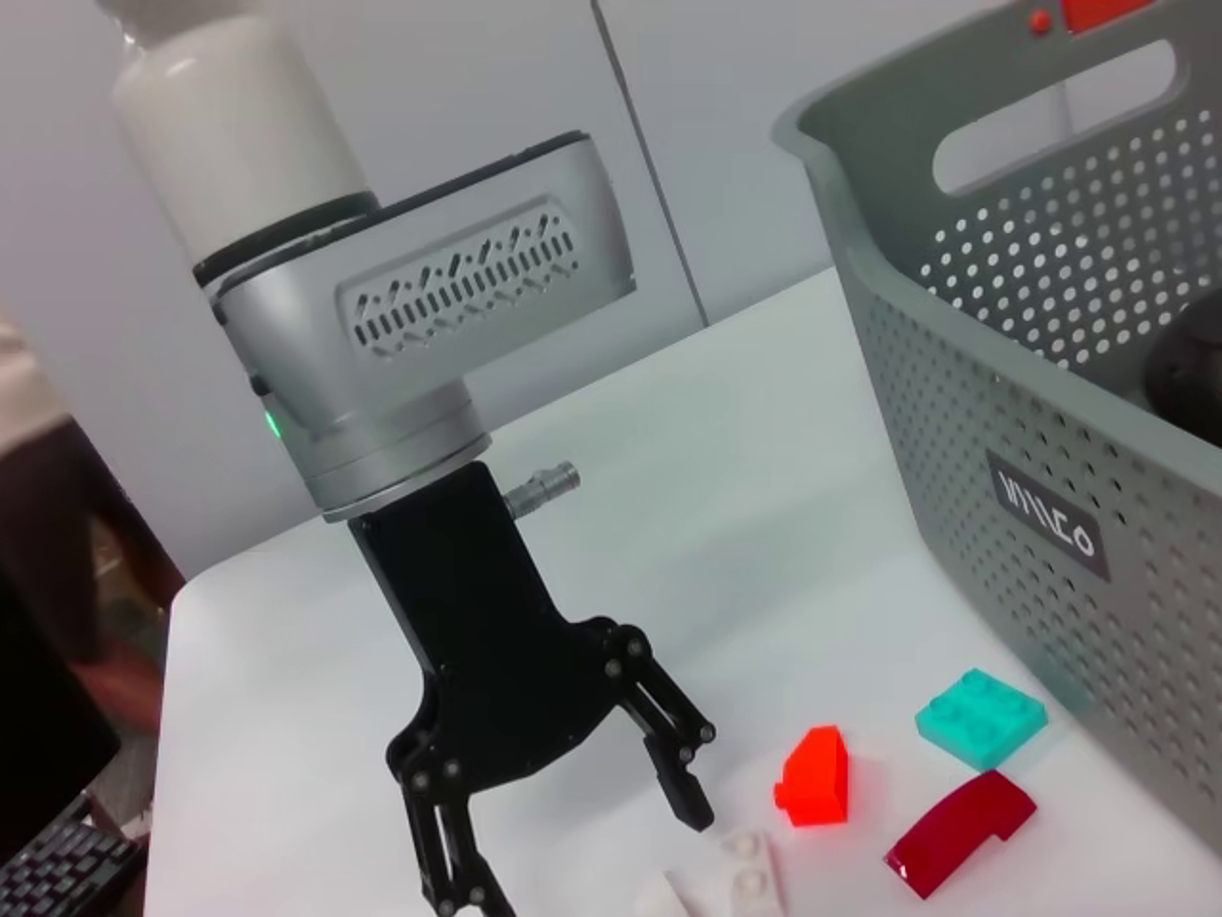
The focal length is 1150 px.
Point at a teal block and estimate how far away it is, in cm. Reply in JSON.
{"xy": [982, 721], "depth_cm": 39.4}
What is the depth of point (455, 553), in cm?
33.6
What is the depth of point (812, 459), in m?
0.581
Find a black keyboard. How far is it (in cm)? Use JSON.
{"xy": [73, 870], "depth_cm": 81.0}
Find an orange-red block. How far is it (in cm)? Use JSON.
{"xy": [812, 791], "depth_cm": 38.8}
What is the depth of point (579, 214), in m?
0.315
